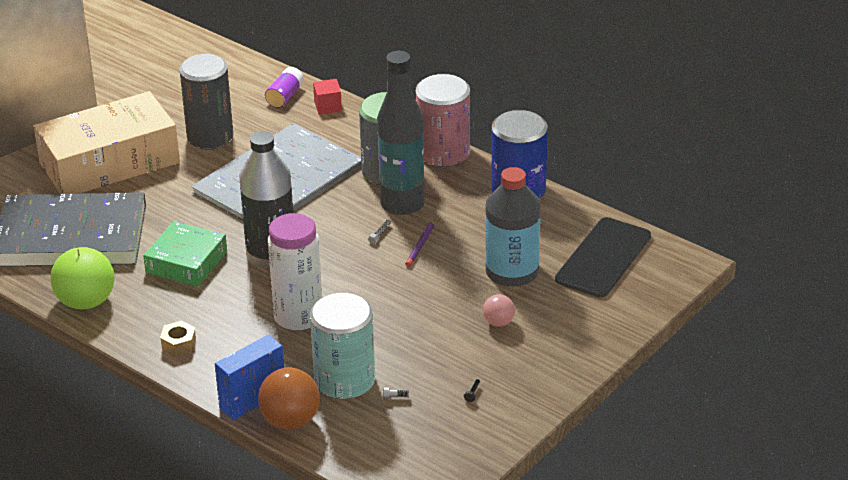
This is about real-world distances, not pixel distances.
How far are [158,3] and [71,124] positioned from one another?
2.024 metres

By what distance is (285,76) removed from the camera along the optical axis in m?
2.923

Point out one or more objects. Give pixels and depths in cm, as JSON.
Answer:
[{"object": "block", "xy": [327, 96], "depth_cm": 288.6}, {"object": "ball", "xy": [498, 310], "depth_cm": 249.6}]

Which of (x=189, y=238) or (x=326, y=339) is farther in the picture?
(x=189, y=238)

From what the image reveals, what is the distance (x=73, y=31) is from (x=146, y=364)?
57.0 cm

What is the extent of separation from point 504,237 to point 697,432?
3.765 ft

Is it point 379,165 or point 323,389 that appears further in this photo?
point 379,165

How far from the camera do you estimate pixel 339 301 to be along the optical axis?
2393 millimetres

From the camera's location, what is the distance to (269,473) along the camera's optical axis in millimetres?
3501

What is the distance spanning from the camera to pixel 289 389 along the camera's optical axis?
233.6 cm

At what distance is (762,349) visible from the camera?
373.8 cm

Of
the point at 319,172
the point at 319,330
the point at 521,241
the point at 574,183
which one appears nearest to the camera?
the point at 319,330

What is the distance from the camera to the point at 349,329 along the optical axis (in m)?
2.354

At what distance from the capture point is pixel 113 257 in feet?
8.623

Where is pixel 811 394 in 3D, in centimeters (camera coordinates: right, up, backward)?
(69.8, -27.8, -363.8)

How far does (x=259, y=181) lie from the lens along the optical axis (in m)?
2.543

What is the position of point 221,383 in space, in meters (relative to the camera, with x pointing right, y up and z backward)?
(-0.238, -0.169, -2.375)

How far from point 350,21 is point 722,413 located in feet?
4.994
